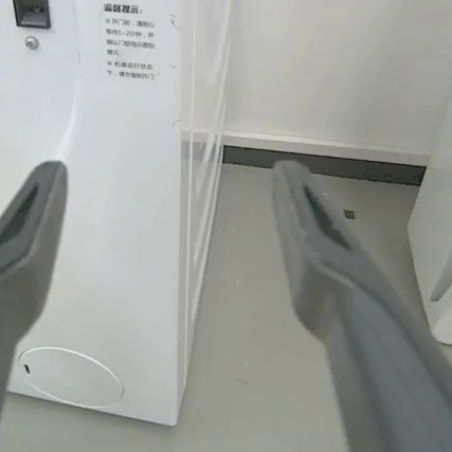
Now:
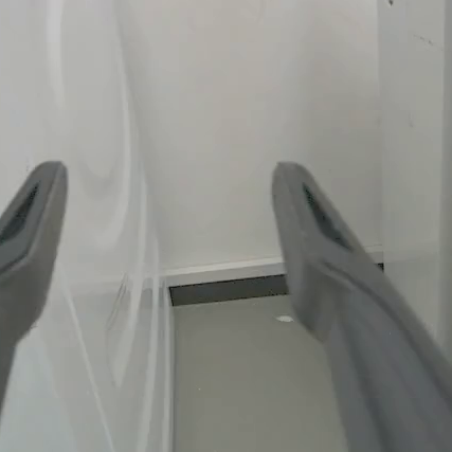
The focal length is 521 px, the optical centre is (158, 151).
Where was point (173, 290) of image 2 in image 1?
[227, 149]
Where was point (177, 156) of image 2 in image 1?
[262, 27]
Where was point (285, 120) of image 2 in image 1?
[375, 13]
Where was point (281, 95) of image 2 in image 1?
out of view
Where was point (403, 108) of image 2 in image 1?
out of view
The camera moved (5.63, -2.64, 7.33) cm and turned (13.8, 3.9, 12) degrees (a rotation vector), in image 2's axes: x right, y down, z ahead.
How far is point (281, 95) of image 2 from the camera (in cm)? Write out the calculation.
Match in image 1: out of view, so can't triangulate
Depth ≈ 73.9 cm
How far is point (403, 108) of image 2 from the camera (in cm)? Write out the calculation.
Match in image 1: out of view, so can't triangulate
Depth ≈ 49.8 cm
